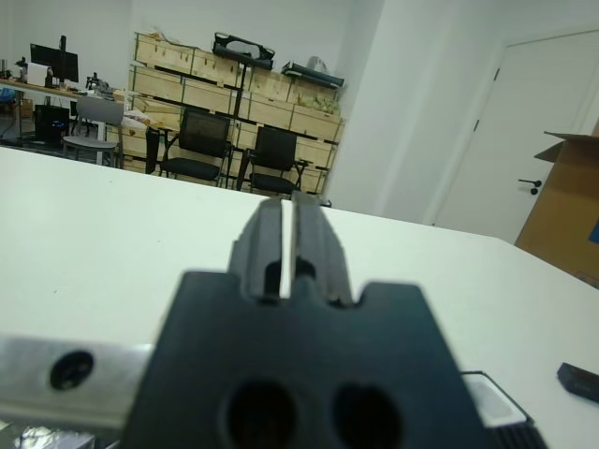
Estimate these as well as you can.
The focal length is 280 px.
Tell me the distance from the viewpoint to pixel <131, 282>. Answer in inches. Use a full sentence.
From the viewpoint of this photo, pixel <131, 282> is 10.5in away.
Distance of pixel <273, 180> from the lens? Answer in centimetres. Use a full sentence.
The distance from the camera to pixel <273, 180> is 275.9cm.
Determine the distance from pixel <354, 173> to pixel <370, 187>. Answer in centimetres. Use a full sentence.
Measured in 3D, the distance from pixel <354, 173> to pixel <370, 187> is 23.3cm.
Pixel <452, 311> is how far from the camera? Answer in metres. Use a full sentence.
From the lens, pixel <452, 311> is about 0.368m away.
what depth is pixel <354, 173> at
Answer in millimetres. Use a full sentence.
From the lens, pixel <354, 173> is about 2848mm away.
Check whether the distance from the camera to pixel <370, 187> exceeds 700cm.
Nope.
